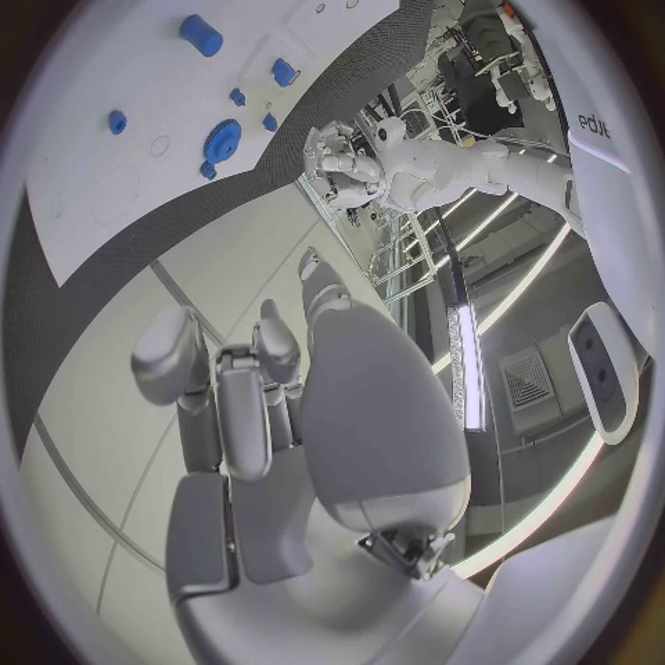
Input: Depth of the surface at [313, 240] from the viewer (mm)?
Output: about 1275 mm
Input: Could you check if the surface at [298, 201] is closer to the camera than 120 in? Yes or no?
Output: yes
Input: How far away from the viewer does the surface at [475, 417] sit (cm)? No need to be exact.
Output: about 45 cm
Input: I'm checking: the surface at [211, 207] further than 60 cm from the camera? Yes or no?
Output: no
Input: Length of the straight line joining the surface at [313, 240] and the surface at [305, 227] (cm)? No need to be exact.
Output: about 11 cm
